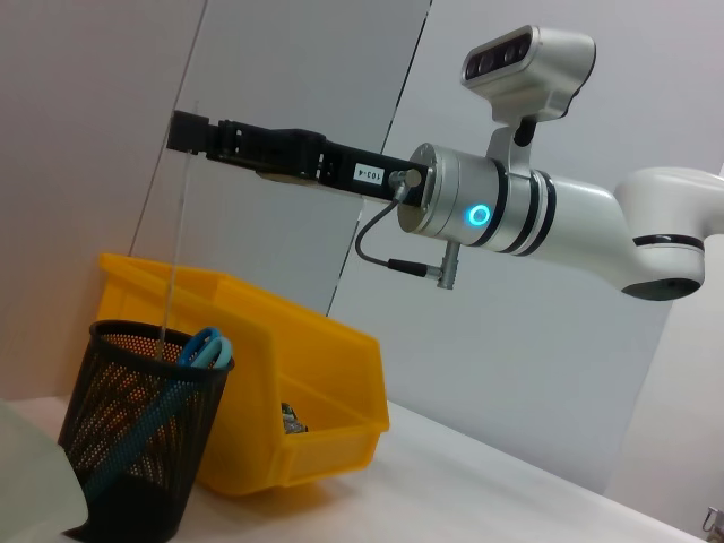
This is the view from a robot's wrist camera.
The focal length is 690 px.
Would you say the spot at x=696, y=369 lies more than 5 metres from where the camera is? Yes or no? no
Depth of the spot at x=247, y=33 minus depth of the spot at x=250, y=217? -0.093 metres
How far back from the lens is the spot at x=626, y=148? 0.817 metres
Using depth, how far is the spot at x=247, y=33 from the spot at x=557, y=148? 0.418 metres
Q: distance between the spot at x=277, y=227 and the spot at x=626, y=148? 0.420 metres
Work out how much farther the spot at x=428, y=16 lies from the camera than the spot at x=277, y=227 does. 0.148 metres
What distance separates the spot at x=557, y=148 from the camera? 0.842 metres
